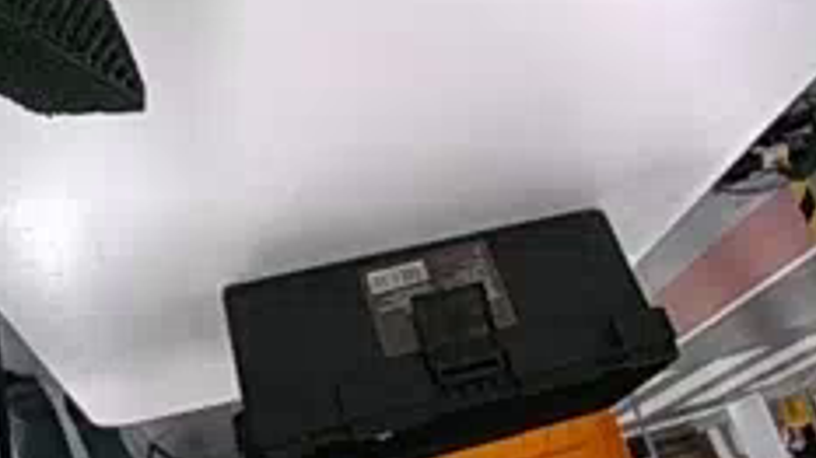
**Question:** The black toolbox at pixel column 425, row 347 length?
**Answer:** 32.7 cm end to end.

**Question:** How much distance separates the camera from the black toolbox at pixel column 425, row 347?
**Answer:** 58.1 cm, roughly.

